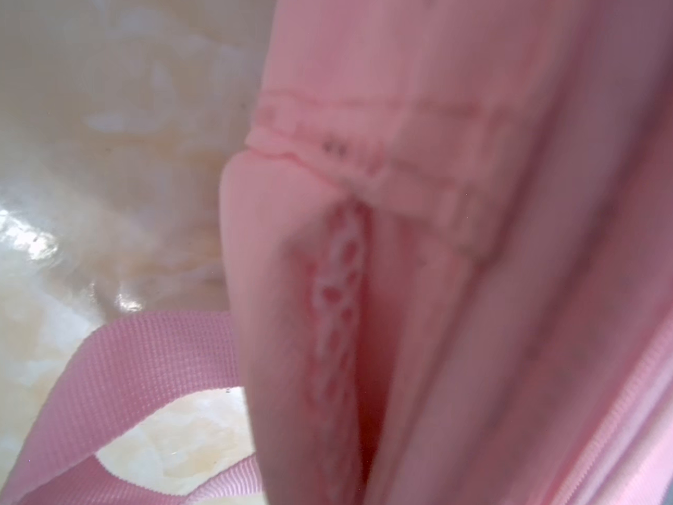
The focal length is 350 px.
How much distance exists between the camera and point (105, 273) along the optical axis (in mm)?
113

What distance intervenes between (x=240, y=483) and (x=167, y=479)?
30 millimetres

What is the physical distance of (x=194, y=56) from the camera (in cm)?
10.4

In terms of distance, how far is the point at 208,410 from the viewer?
0.143 m

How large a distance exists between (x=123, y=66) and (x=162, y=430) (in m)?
0.121

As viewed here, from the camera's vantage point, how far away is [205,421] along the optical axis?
0.144 metres

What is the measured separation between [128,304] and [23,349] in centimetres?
3.2

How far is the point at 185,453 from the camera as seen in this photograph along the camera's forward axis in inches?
5.71

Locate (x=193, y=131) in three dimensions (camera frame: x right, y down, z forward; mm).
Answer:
(-44, -35, 110)

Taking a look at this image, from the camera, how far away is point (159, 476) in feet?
0.472

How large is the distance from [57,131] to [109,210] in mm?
23

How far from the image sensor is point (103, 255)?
0.111 meters

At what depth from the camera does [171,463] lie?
0.144 meters

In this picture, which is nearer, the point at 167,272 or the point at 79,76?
the point at 79,76

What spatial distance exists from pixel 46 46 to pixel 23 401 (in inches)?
4.03

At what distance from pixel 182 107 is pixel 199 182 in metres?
0.021

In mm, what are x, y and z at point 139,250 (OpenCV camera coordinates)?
(-64, -1, 115)

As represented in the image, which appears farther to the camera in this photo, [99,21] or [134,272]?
[134,272]

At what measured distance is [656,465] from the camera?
10.7cm

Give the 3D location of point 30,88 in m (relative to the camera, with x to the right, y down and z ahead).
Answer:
(-0.079, -0.040, 0.093)

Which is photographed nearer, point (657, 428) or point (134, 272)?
point (657, 428)
